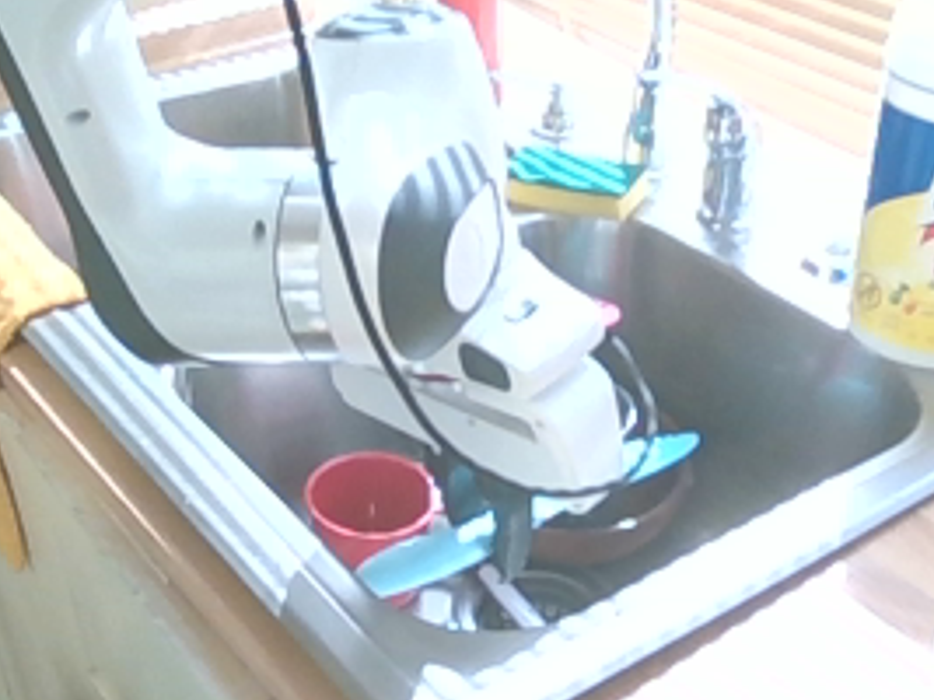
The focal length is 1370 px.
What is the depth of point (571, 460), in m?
0.697
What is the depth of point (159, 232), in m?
0.592
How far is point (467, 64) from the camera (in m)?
0.629
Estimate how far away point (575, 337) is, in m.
0.685
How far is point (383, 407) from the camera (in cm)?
80.4
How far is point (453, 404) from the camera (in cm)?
75.0
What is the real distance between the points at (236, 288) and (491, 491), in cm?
24.6
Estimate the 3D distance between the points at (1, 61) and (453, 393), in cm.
30.2
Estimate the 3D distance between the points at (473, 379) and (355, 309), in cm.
12.9
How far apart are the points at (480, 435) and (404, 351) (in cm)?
16.3
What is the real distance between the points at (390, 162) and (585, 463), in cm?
19.9
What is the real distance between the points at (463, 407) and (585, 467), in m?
0.082
